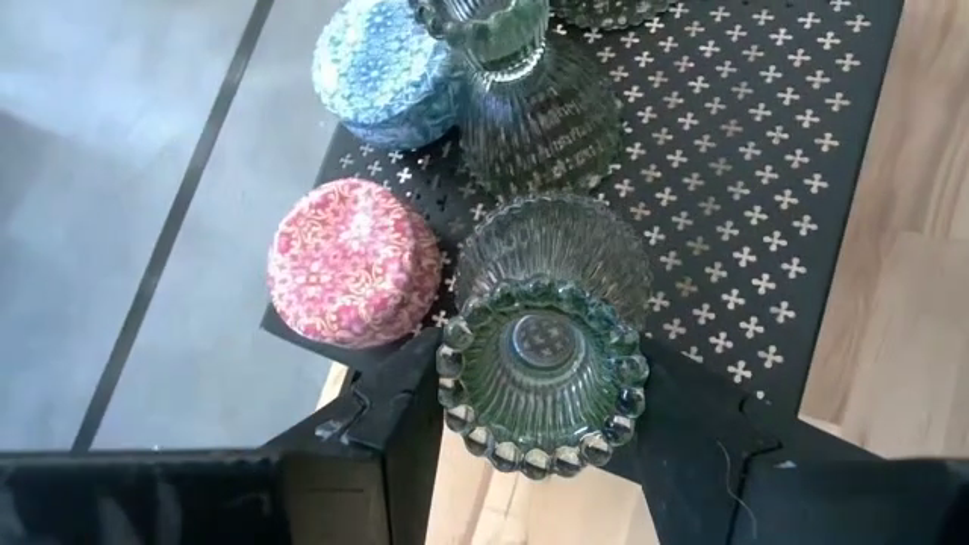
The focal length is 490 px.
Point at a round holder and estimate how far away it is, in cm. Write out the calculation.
Position in the image: (355, 256)
Opposite edges: (274, 238), (435, 292)
Size in the image = √((435 - 274)² + (292 - 238)²) = 170 px
Physical size ≈ 6.3 cm
Distance from the camera = focal length × physical size / size in the image = 490 × 6.3 / 170 = 18.2 cm
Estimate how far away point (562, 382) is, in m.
0.09
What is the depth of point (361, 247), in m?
0.17
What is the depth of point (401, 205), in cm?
17.3
